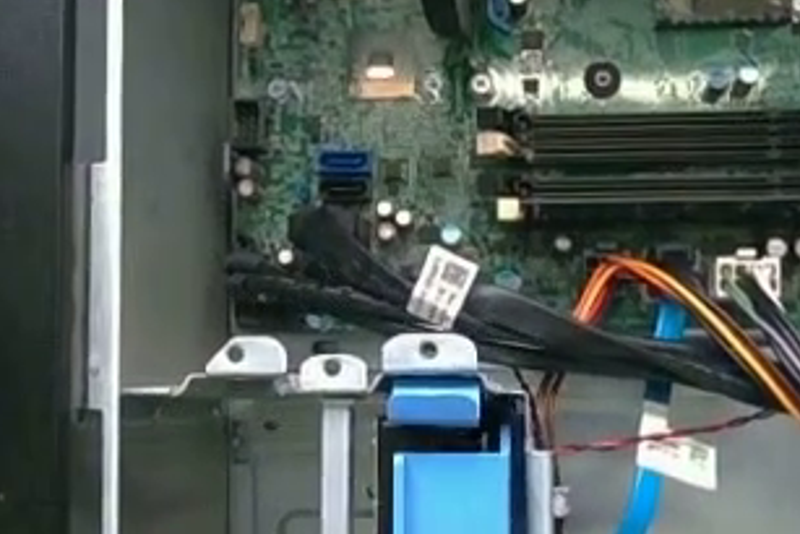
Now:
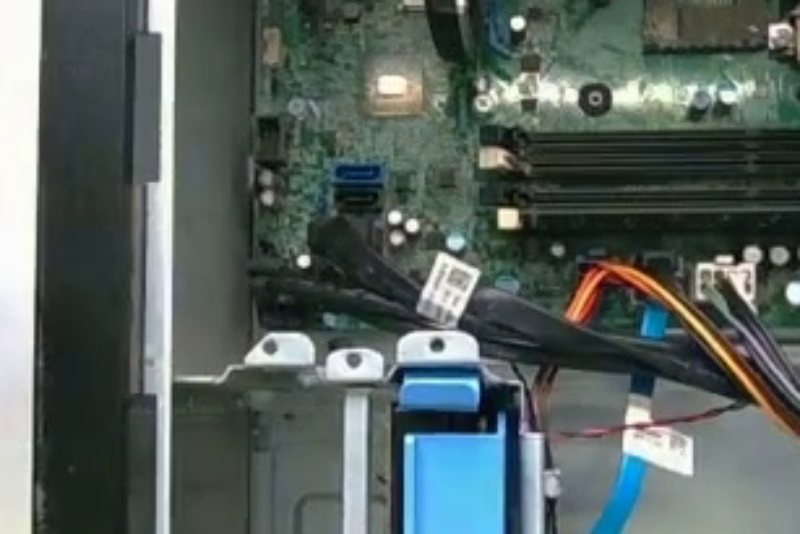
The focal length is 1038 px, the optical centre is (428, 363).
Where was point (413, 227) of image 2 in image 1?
[404, 219]
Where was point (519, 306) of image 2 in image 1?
[521, 304]
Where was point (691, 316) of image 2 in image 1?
[712, 315]
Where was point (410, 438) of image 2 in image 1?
[399, 458]
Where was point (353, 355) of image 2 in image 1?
[331, 362]
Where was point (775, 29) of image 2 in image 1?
[799, 2]
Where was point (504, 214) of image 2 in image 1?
[504, 205]
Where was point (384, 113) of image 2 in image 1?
[372, 95]
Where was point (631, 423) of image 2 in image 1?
[647, 433]
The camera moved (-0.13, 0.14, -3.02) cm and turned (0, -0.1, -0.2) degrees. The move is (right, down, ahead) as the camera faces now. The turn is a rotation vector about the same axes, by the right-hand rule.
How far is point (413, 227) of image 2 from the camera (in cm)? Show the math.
Match in image 1: (404, 219)
Lens distortion: small
Corrected for the turn = (404, 219) rotated by (0, 0.1, 0.2) degrees = (406, 219)
Parallax in y = 219 − 227 = -8 px, too small to triangulate
Estimated depth ≈ 35.3 cm
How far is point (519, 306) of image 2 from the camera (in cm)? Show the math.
Match in image 1: (521, 304)
Lens distortion: small
Corrected for the turn = (521, 304) rotated by (0, 0.1, 0.2) degrees = (523, 304)
Parallax in x = 523 − 519 = 4 px, too small to triangulate
Estimated depth ≈ 29.2 cm
